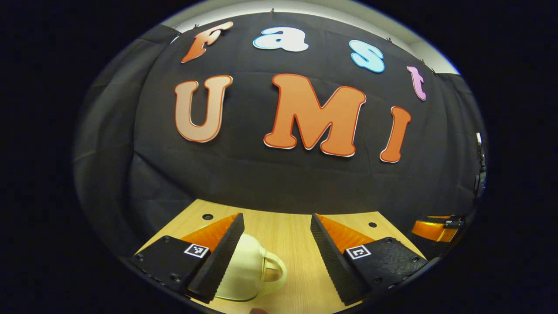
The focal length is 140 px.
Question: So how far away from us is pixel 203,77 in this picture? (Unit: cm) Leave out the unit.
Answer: 38.9

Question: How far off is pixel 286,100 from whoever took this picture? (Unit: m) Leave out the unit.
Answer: 0.412

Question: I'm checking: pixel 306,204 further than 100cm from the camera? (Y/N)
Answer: N

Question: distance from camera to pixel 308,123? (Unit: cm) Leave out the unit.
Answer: 43.0

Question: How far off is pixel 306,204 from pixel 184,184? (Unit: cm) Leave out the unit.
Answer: 60.2

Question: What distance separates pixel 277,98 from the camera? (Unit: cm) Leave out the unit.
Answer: 41.5

